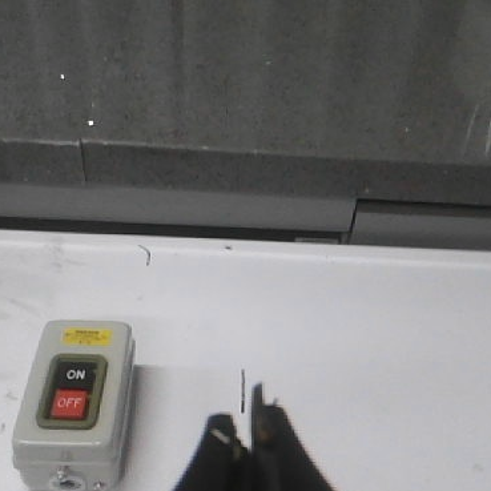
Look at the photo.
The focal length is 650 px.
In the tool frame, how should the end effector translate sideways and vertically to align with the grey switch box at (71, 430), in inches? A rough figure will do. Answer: Move the gripper 4 in to the left and 5 in down.
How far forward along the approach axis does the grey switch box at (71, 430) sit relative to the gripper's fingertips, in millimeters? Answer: About 210 mm, forward only.
